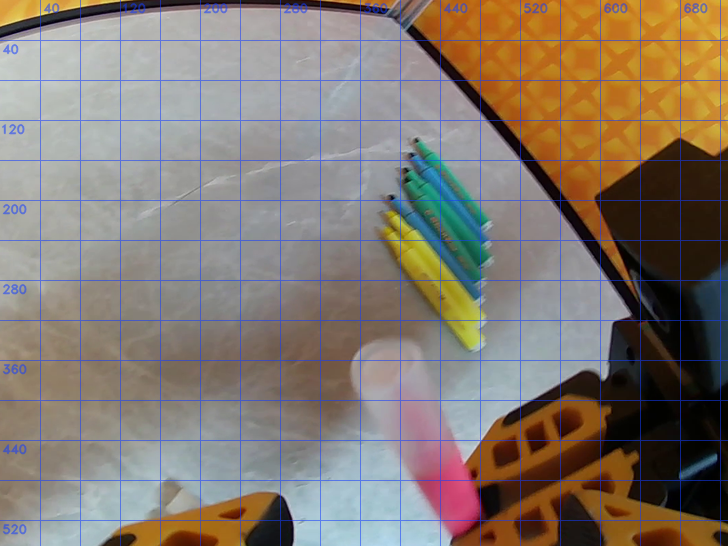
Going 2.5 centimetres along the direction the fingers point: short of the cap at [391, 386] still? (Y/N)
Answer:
N
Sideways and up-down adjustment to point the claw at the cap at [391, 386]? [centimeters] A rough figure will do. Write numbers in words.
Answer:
Right zero centimetres / up two centimetres
